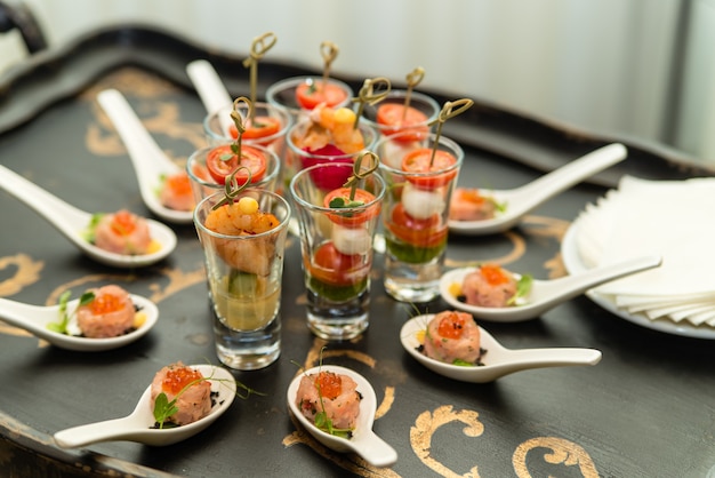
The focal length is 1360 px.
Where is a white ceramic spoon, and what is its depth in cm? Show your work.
Pixel: (545, 288)
Endpoints: (447, 302), (661, 261)
Apparent size = √((661 − 447)² + (302 − 261)²) = 218 px
Physical size ≈ 12.2 cm
Depth = focal length × physical size / apparent size = 1360 × 12.2 / 218 = 76.1 cm
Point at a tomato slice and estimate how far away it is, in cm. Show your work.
Pixel: (337, 267)
Endpoints: (310, 261), (369, 272)
Apparent size = √((369 − 310)² + (272 − 261)²) = 60 px
Physical size ≈ 3.2 cm
Depth = focal length × physical size / apparent size = 1360 × 3.2 / 60 = 72.5 cm
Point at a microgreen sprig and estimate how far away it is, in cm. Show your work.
Pixel: (171, 407)
Endpoints: (153, 409), (264, 393)
Apparent size = √((264 − 153)² + (409 − 393)²) = 112 px
Physical size ≈ 5.5 cm
Depth = focal length × physical size / apparent size = 1360 × 5.5 / 112 = 66.8 cm
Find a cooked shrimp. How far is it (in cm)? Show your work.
Pixel: (244, 226)
Endpoints: (221, 207), (270, 271)
Apparent size = √((270 − 221)² + (271 − 207)²) = 81 px
Physical size ≈ 4.1 cm
Depth = focal length × physical size / apparent size = 1360 × 4.1 / 81 = 68.8 cm
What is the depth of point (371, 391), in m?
0.700
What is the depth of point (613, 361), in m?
0.739
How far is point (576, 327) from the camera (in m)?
0.764
